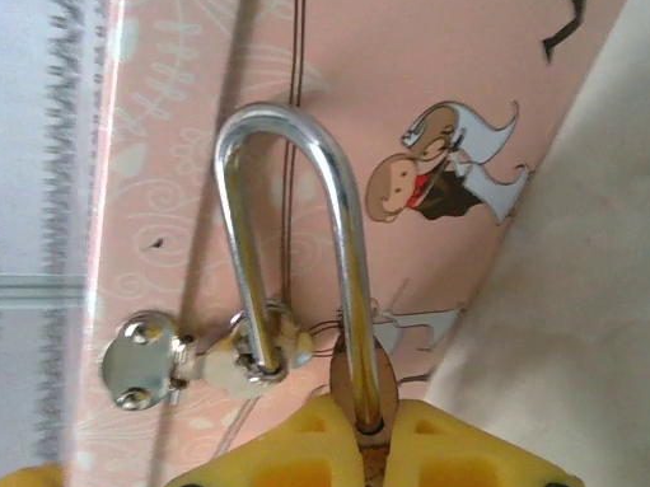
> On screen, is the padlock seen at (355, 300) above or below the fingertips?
above
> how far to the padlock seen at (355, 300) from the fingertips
approximately 3.1 centimeters
